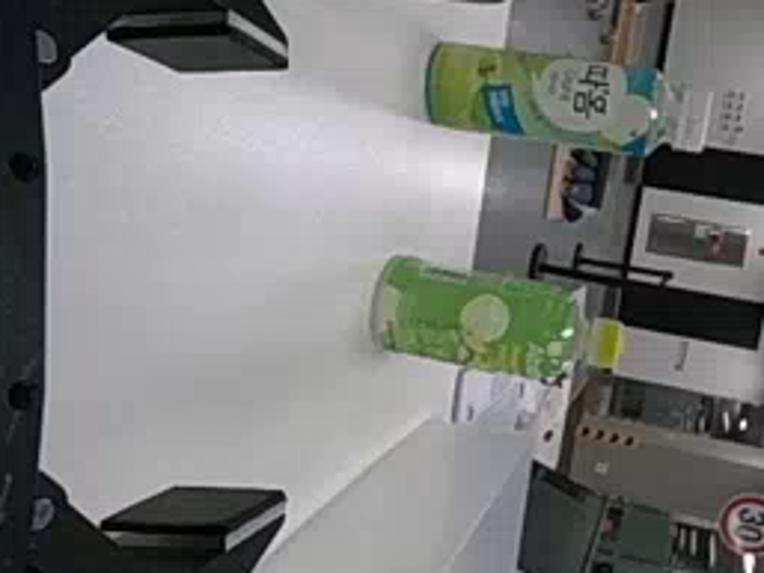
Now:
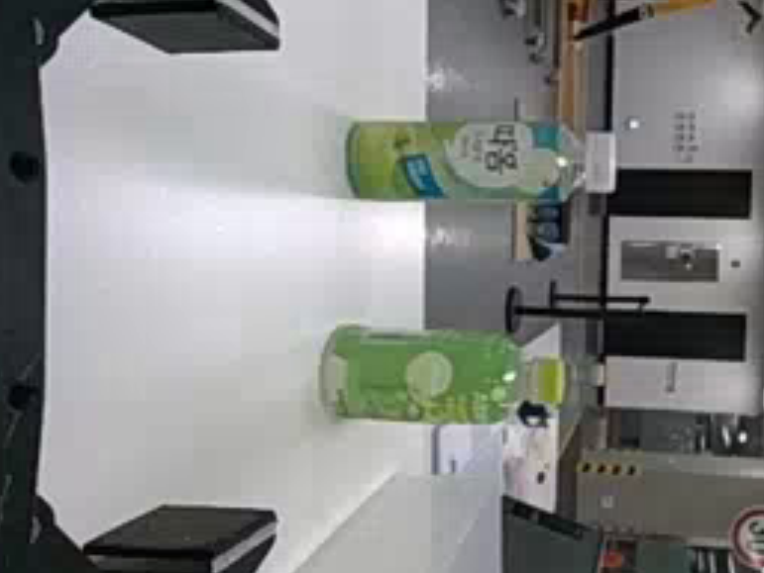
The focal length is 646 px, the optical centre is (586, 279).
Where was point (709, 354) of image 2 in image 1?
[722, 338]
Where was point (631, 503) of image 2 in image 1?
[624, 472]
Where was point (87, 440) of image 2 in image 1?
[144, 337]
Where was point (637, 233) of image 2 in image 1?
[669, 207]
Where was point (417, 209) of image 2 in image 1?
[483, 144]
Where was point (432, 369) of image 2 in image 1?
[489, 313]
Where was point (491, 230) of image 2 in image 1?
[527, 183]
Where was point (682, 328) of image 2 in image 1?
[699, 308]
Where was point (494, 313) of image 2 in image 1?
[519, 266]
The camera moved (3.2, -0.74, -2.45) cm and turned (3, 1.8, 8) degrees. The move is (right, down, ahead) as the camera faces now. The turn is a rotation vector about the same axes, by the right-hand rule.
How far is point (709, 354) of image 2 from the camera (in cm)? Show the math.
Same point in image 1: (722, 338)
Lens distortion: small
Without the rotation = (722, 338) rotated by (-3, -1.8, -8) degrees = (711, 354)
Parallax in x = 711 - 709 = 2 px, too small to triangulate
Depth ~ 969.8 cm
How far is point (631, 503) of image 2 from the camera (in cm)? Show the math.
Same point in image 1: (624, 472)
Lens distortion: small
Without the rotation = (624, 472) rotated by (-3, -1.8, -8) degrees = (633, 503)
Parallax in x = 633 - 631 = 2 px, too small to triangulate
Depth ~ 792.5 cm
